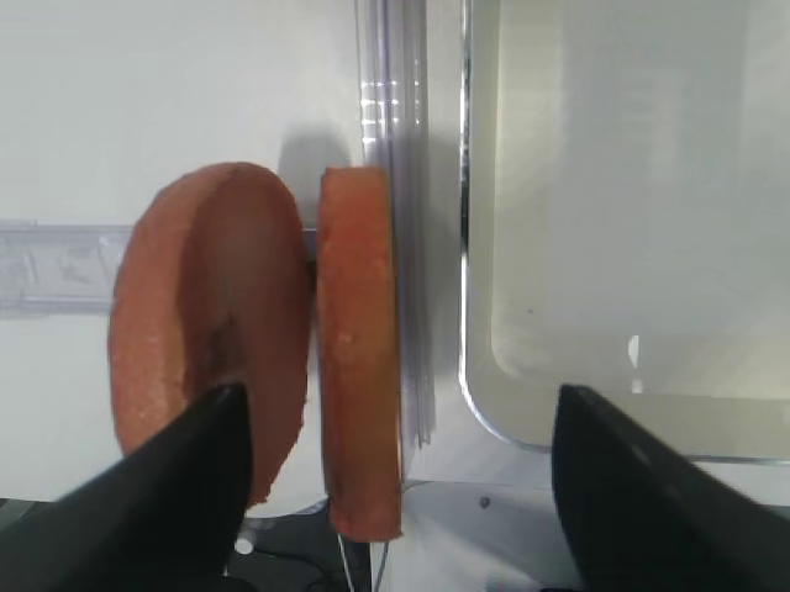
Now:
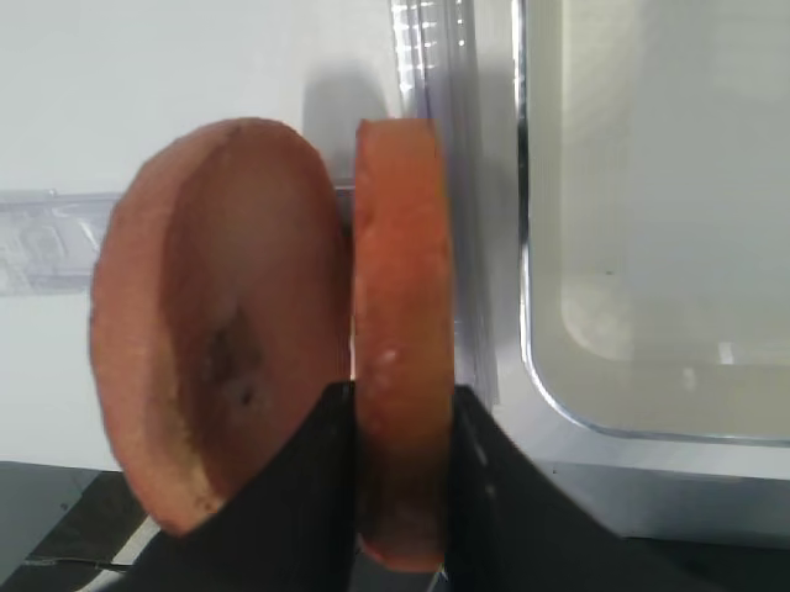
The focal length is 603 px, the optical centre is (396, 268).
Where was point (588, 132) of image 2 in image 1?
[516, 195]
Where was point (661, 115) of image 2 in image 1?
[572, 185]
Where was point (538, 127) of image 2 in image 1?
[477, 188]
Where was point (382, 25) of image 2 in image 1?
[352, 98]
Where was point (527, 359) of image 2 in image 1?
[462, 380]
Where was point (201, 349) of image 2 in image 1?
[203, 342]
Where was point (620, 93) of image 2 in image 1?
[541, 165]
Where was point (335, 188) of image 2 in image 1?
[303, 228]
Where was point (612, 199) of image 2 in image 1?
[534, 250]
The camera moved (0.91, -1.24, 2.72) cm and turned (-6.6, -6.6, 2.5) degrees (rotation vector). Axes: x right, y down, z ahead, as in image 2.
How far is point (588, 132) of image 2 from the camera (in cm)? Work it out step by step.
In image 1: (516, 195)
Lens distortion: small
Without the rotation = (516, 195) rotated by (6.6, 6.6, -2.5) degrees = (589, 113)
Shift in y = 113 − 132 = -19 px
Pixels from centre = 113 − 268 = -155 px
Depth = (focal length × move down − pixels from centre × move ahead) / shift = (603 × (-1.24) − (-155) × 2.72) / (-19) = (-747.72 − (-421.6)) / (-19) = -326.12 / (-19) = 17.2 cm
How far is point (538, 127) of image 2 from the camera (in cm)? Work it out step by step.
In image 1: (477, 188)
Lens distortion: small
Without the rotation = (477, 188) rotated by (6.6, 6.6, -2.5) degrees = (547, 108)
Shift in y = 108 − 127 = -19 px
Pixels from centre = 108 − 268 = -160 px
Depth = (focal length × move down − pixels from centre × move ahead) / shift = (603 × (-1.24) − (-160) × 2.72) / (-19) = (-747.72 − (-435.2)) / (-19) = -312.52 / (-19) = 16.4 cm
